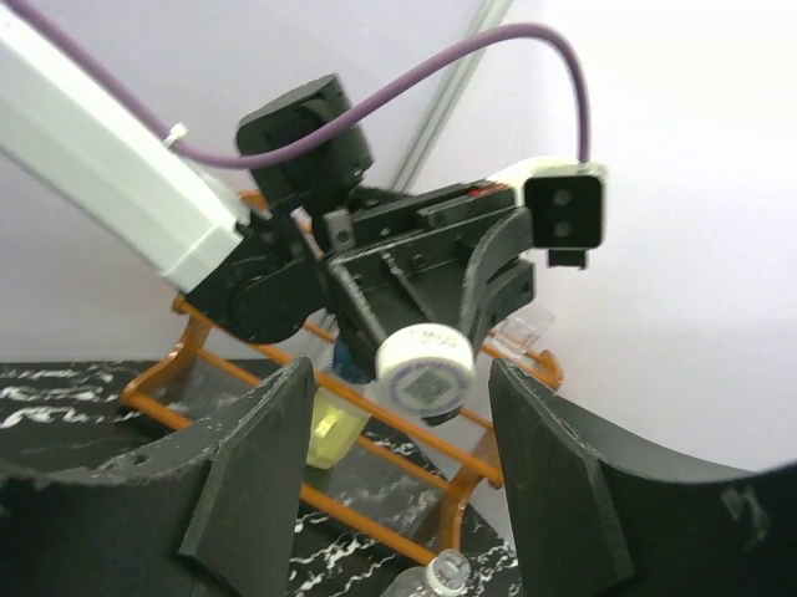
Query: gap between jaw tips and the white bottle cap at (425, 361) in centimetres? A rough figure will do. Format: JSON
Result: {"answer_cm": 1}
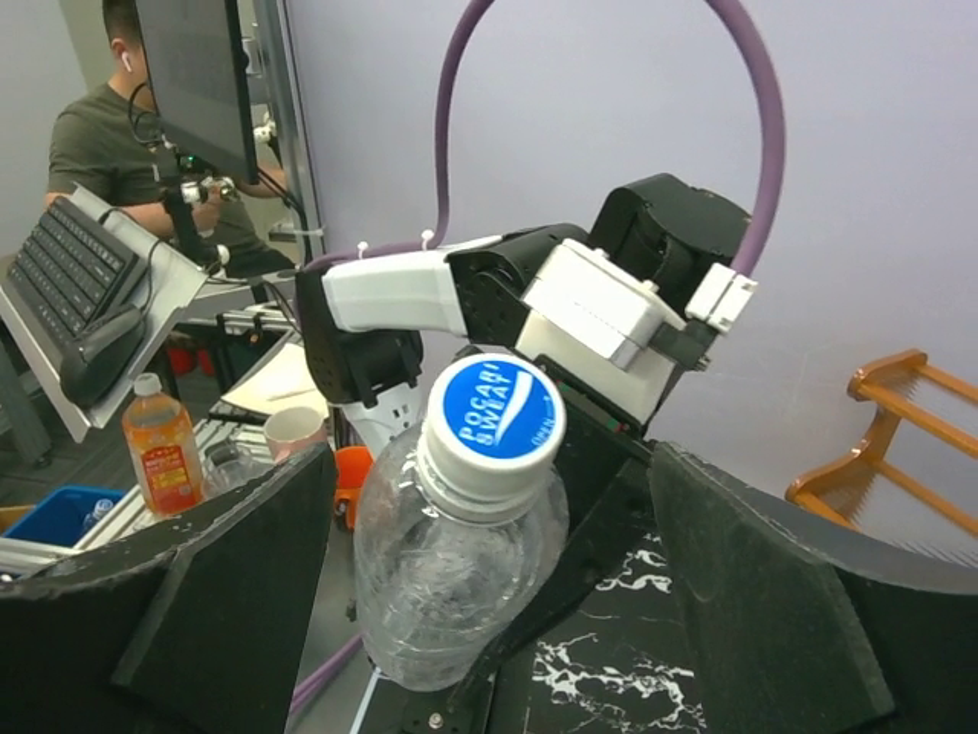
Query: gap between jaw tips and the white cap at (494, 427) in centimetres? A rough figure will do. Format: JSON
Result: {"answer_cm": 3}
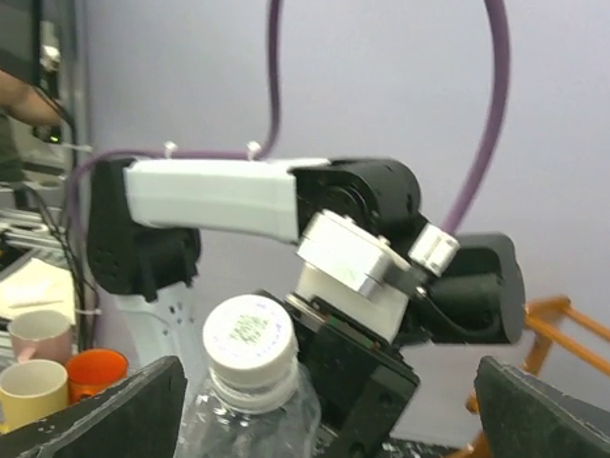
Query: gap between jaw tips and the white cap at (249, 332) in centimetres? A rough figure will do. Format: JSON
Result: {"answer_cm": 4}
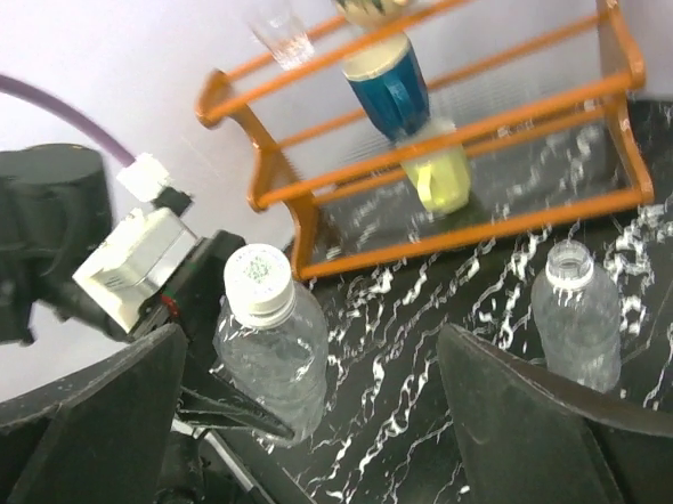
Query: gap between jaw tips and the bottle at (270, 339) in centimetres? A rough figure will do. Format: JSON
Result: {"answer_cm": 7}
